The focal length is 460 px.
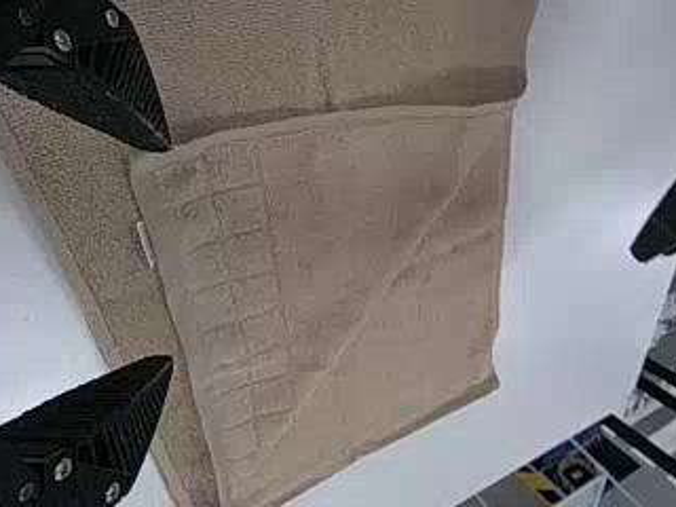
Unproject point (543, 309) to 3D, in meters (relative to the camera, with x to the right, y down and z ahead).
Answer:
(0.230, 0.063, 0.507)

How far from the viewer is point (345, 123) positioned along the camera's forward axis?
29.9 cm

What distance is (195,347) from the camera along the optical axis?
0.309 meters

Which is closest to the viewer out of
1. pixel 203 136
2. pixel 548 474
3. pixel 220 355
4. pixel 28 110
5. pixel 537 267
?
pixel 28 110

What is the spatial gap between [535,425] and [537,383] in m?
0.084

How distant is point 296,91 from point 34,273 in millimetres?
179

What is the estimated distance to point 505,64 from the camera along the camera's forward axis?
342 millimetres

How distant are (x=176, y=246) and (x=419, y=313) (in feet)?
0.731

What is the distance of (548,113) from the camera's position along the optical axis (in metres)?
0.387

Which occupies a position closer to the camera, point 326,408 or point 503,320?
point 326,408

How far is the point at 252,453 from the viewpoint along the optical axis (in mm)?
372

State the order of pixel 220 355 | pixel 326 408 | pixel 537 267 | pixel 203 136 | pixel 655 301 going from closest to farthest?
pixel 203 136 < pixel 220 355 < pixel 326 408 < pixel 537 267 < pixel 655 301

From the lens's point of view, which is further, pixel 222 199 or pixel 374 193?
pixel 374 193

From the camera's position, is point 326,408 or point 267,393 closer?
point 267,393

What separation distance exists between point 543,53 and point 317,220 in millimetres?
226

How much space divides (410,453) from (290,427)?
0.578 ft

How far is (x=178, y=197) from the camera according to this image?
266mm

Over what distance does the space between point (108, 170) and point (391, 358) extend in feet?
0.910

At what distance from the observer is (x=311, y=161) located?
0.298 meters

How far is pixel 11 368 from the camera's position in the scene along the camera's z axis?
267mm

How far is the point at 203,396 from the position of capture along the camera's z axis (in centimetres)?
32.6

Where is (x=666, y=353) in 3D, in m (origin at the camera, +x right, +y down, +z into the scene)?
(1.974, 0.603, 2.695)

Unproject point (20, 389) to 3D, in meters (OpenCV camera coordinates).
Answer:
(-0.189, 0.081, 0.274)
